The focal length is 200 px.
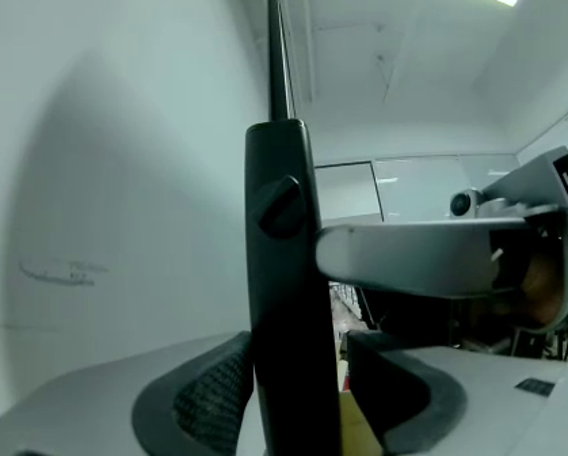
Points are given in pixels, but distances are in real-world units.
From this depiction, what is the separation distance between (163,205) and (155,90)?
0.304 m

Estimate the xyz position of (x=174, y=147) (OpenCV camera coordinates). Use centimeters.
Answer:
(-30.5, -22.3, 51.5)

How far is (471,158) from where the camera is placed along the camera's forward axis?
2.228 metres

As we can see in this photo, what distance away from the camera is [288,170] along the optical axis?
0.099 meters

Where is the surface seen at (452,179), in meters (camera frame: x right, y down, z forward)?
(2.310, -0.684, 2.272)

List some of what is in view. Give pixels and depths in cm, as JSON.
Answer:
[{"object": "black stand post", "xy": [282, 239], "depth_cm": 9.4}]

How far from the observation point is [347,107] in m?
2.549

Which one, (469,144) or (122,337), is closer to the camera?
(122,337)

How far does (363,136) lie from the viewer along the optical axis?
99.08 inches

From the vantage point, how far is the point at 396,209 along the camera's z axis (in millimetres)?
2394

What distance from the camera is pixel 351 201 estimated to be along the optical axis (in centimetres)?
254.6

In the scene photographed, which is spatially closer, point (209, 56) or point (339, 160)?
point (209, 56)

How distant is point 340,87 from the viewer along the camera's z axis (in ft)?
7.772

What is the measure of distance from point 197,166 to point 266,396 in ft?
2.205

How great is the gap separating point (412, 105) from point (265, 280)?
11.408 ft

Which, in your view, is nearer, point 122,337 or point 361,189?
point 122,337

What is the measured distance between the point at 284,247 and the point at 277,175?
35 mm

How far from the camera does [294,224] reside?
9.4 cm
